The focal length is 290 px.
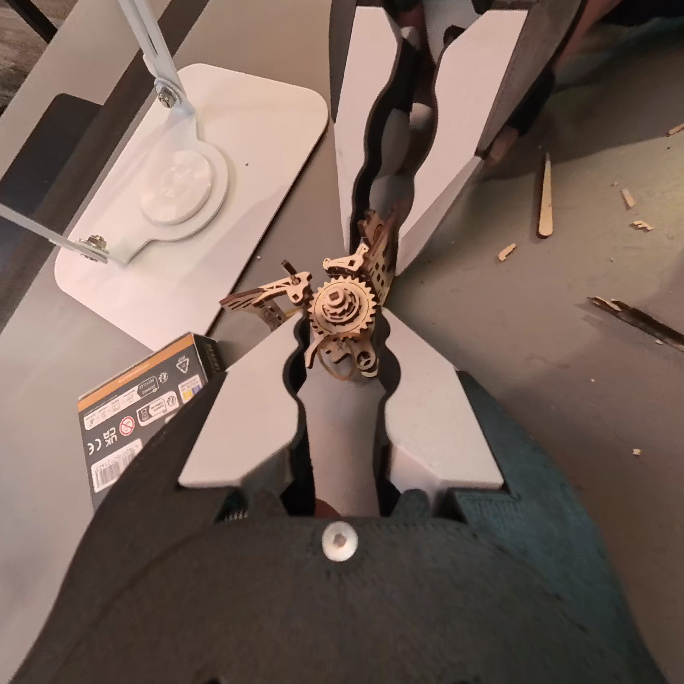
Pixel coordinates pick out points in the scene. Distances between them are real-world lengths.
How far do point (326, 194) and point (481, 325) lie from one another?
5.35 inches

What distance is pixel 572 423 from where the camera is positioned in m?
0.144

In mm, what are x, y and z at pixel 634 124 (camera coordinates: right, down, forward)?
(168, -125, 165)

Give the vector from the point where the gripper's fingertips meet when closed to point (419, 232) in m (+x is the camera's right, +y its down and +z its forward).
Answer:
(0.038, -0.039, -0.009)

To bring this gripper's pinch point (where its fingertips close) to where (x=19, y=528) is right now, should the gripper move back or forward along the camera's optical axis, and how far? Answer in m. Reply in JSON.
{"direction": "forward", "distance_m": 0.052}

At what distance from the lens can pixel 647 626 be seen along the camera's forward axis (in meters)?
0.123

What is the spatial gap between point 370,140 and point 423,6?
5.3cm

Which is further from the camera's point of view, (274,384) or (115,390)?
(115,390)

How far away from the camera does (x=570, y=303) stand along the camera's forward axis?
0.155m

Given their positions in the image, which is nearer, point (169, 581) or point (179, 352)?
point (169, 581)

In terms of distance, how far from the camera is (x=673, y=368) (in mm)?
139

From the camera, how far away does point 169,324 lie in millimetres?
206

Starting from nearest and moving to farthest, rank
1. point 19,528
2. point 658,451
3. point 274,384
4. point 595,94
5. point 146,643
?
point 146,643 → point 274,384 → point 658,451 → point 595,94 → point 19,528

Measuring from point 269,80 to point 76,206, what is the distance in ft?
0.661

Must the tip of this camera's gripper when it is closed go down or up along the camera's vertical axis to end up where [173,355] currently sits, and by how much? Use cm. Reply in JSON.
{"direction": "down", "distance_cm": 2.4}

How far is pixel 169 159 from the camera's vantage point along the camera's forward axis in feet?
0.740

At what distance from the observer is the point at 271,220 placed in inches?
8.09

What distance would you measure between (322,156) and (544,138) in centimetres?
14.2

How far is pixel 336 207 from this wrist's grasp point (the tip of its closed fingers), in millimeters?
91

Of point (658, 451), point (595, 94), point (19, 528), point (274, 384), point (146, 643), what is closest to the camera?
point (146, 643)

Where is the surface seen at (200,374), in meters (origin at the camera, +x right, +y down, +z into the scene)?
(-0.083, 0.019, 0.168)

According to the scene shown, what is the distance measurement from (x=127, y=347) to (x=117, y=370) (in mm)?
18

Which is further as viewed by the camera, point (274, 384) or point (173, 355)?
point (173, 355)

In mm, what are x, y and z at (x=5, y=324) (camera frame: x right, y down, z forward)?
(-289, -15, 247)

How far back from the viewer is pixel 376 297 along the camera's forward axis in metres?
0.155

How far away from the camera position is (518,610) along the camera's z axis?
0.042 meters

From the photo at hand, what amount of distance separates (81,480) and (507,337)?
29.3cm
